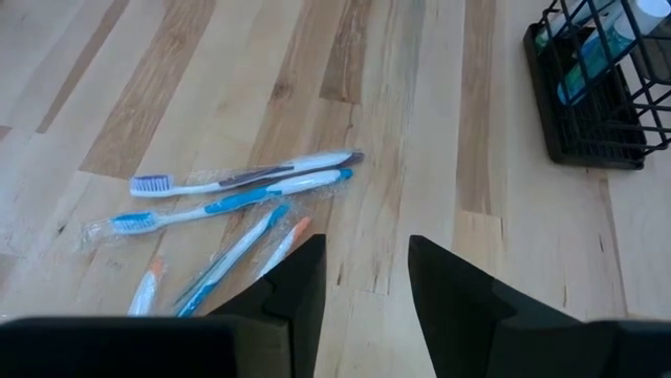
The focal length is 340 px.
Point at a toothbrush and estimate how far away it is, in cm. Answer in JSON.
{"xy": [133, 224], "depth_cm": 24.6}
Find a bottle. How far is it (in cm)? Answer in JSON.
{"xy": [619, 40], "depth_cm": 25.7}
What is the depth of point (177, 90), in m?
0.314
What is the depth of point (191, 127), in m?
0.298
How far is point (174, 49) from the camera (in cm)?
33.3
